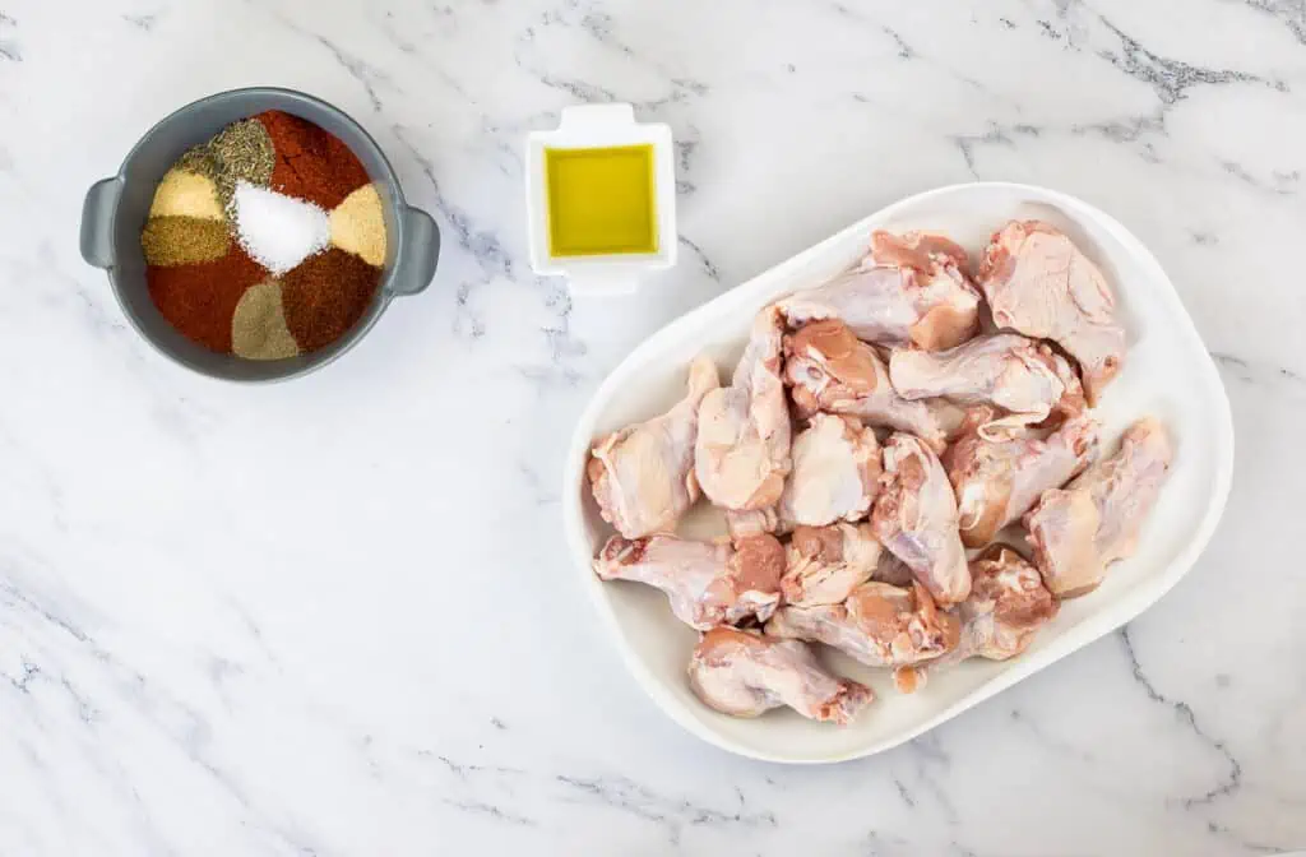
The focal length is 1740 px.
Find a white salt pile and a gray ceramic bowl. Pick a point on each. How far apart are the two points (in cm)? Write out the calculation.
White salt pile: at (278, 227), depth ≈ 80.7 cm
Gray ceramic bowl: at (137, 197), depth ≈ 80.1 cm
Gap across the image ≈ 6.6 cm
Depth gap = 80.7 - 80.1 = 0.6 cm
Straight-line distance = sqrt(gap across the image^2 + depth gap^2) = sqrt(6.6^2 + 0.6^2) = 6.6 cm
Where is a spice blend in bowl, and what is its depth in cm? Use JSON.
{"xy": [264, 240], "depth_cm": 80.7}
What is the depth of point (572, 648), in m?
0.85
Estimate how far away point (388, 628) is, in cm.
85.8
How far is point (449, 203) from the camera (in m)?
0.86
